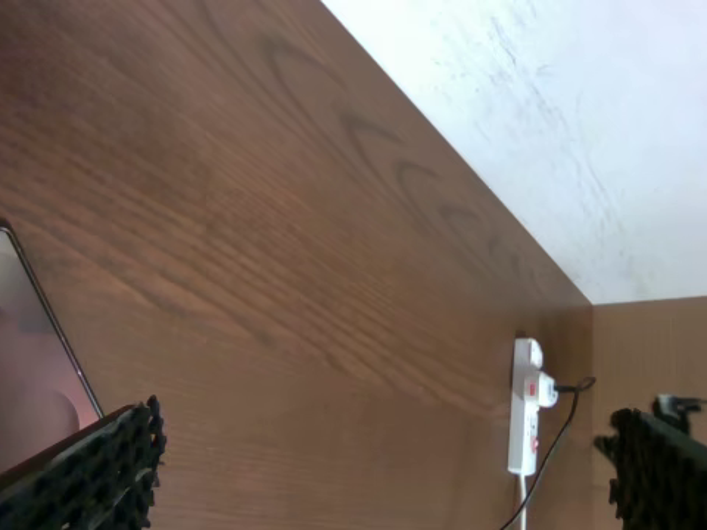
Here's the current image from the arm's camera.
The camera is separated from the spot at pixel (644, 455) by 8 centimetres.
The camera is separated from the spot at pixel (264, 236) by 41 centimetres.
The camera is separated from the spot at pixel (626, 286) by 101 centimetres.
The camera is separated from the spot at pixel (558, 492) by 84 centimetres.
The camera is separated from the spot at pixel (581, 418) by 98 centimetres.
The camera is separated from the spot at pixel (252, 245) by 40 centimetres.
